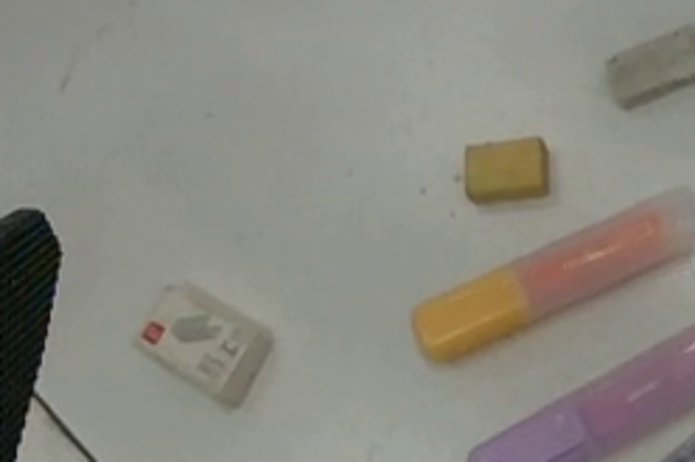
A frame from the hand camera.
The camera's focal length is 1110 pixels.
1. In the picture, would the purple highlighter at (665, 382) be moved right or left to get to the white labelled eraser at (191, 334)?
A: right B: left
B
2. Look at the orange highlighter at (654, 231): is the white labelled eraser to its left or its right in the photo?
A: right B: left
B
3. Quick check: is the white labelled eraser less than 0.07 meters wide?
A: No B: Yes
B
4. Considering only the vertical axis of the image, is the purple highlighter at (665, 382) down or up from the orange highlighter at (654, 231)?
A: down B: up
A
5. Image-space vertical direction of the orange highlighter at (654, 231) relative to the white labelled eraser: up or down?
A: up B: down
A
